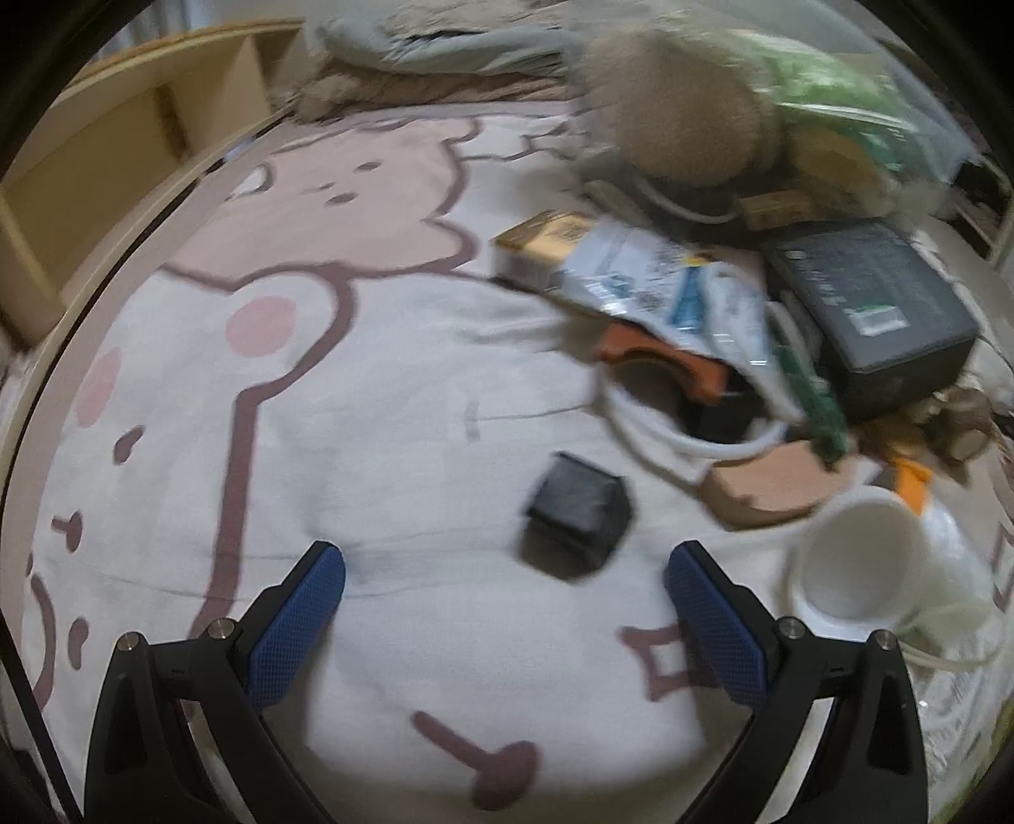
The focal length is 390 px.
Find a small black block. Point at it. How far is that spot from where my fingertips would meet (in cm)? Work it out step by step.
Where the fingertips would meet: at (502, 536), depth ≈ 13.1 cm
Small black block: at (578, 504), depth ≈ 10.0 cm
Ahead = object depth − fingertip depth = 10.0 − 13.1 = -3.1 cm
Right of the fingertips ≈ 2.0 cm
Down from the fingertips ≈ -1.6 cm
Total distance = √(ahead² + right² + down²) = √((-3.1)² + 2.0² + (-1.6)²) = 4.0 cm
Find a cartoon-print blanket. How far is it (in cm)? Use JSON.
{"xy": [325, 370], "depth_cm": 15.0}
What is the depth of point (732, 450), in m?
0.113
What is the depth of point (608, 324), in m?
0.168
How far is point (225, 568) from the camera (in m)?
0.099
